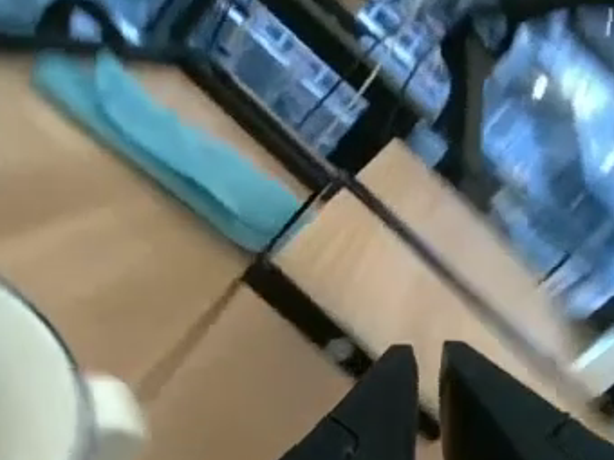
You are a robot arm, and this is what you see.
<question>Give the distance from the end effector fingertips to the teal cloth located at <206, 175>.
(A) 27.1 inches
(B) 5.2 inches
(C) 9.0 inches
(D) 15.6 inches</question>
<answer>(D)</answer>
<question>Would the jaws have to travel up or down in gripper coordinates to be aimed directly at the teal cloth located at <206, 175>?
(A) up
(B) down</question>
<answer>(B)</answer>
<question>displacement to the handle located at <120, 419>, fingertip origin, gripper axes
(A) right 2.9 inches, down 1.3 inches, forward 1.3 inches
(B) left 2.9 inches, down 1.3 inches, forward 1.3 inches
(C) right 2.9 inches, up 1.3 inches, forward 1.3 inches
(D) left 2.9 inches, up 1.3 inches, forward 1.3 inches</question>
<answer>(B)</answer>
